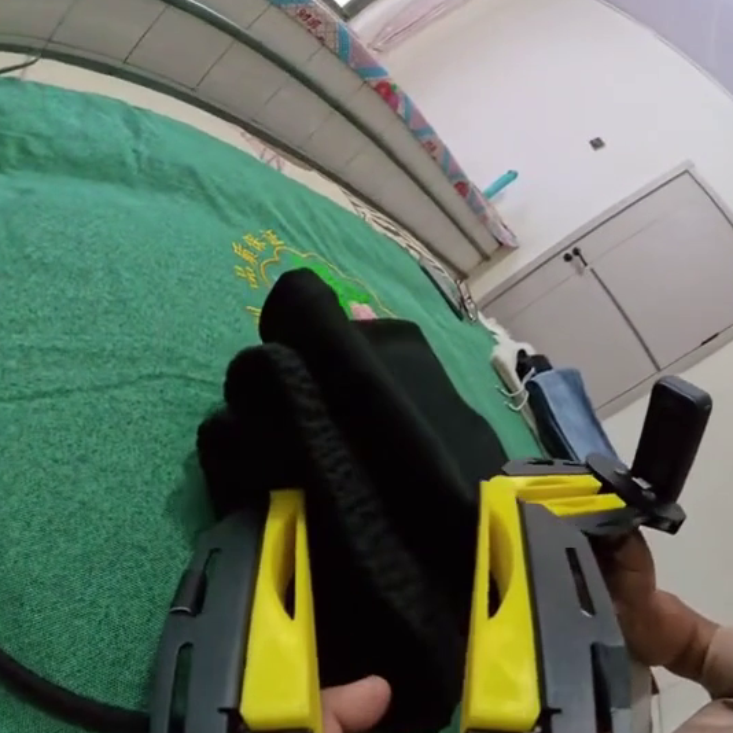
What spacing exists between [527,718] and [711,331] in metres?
2.82

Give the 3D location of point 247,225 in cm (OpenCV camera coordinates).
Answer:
(-12.1, -15.1, 39.5)

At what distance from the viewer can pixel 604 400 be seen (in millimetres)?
2236

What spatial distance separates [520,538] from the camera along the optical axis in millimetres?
85

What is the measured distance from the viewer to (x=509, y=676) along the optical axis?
51mm

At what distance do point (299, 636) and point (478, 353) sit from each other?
0.82m

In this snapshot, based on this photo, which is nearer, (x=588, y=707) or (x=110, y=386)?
(x=588, y=707)

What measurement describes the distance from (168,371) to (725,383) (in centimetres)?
280.7

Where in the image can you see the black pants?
[352, 426]

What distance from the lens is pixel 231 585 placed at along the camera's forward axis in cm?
7.5

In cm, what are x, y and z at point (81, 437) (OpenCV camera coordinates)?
(-11.6, 2.0, 13.3)

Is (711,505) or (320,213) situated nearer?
(320,213)

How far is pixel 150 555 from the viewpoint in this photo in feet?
0.40

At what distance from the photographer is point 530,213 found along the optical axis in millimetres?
2468

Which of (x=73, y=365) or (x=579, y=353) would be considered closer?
(x=73, y=365)

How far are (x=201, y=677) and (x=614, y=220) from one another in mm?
2895

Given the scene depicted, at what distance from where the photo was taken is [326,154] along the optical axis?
130.9 centimetres

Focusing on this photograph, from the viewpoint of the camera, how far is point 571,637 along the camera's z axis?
0.186 feet
